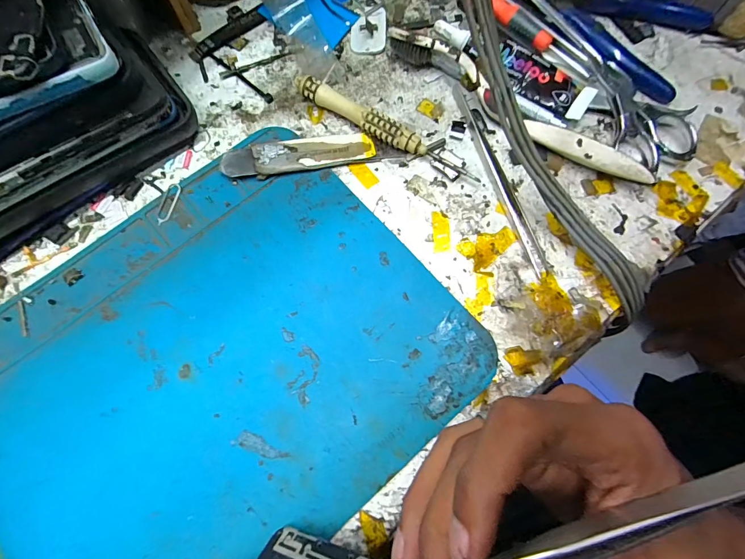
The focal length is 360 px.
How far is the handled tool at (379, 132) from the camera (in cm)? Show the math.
Edge pixels: (295, 81), (480, 180)
Physical size across the line of sight ≈ 12.8 cm
Size in pixels = √((480 − 295)² + (180 − 81)²) = 210 px
Distance from the camera = focal length × physical size / size in pixels = 360 × 12.8 / 210 = 21.9 cm
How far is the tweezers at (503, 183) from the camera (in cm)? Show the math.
Edge pixels: (457, 84), (542, 275)
Physical size across the line of sight ≈ 12.5 cm
Size in pixels = √((542 − 457)² + (275 − 84)²) = 209 px
Distance from the camera = focal length × physical size / size in pixels = 360 × 12.5 / 209 = 21.5 cm
